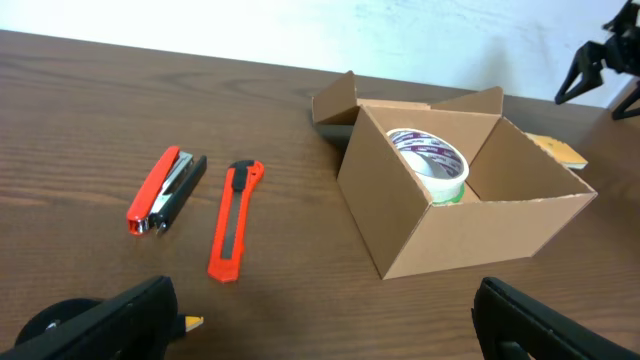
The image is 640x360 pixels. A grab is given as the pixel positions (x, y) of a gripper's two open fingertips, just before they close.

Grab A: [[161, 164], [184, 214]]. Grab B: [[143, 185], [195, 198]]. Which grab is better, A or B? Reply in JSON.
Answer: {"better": "B", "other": "slips"}

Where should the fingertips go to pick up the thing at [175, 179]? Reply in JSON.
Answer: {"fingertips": [[139, 185], [199, 198]]}

